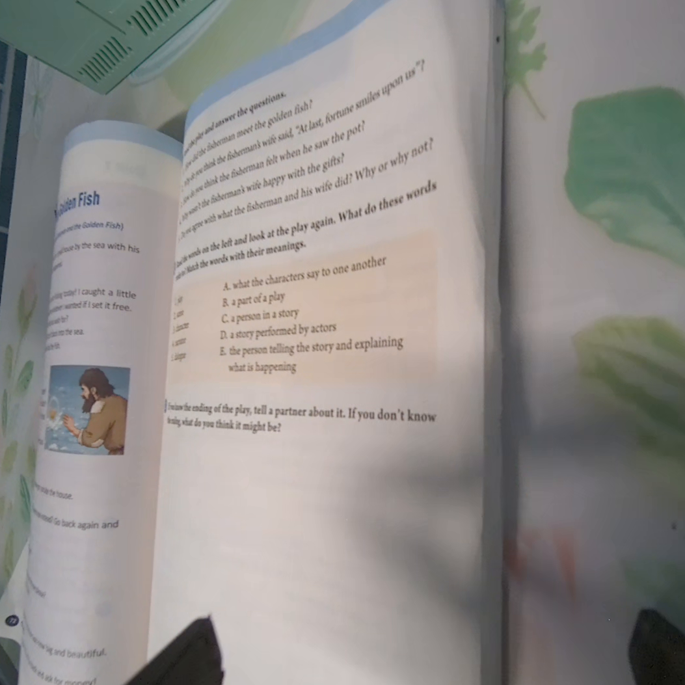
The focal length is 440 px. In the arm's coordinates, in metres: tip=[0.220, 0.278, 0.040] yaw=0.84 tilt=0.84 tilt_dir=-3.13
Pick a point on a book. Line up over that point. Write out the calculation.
Book: at (261, 485)
Going straight down, the gripper lands at: (467, 592)
Offset right in the picture ≈ -0.072 m
Offset up in the picture ≈ 0.022 m
Picture right, in the arm's axes = (cos(yaw), sin(yaw)) = (cos(0.84), sin(0.84)) = (0.667, 0.745)
Picture up, in the arm's axes = (-sin(yaw), cos(yaw)) = (-0.745, 0.667)
Move = offset right * picture right + offset up * picture up = -0.072 * (0.667, 0.745) + 0.022 * (-0.745, 0.667) = (-0.064, -0.039) m
Goal = tip + move = (0.220, 0.278) + (-0.064, -0.039) = (0.156, 0.239) m
Distance to move = sqrt((-0.064)^2 + (-0.039)^2) = 0.075 m
Lined up before the move (within 0.02 m)? 0.075 >= 0.02, so no
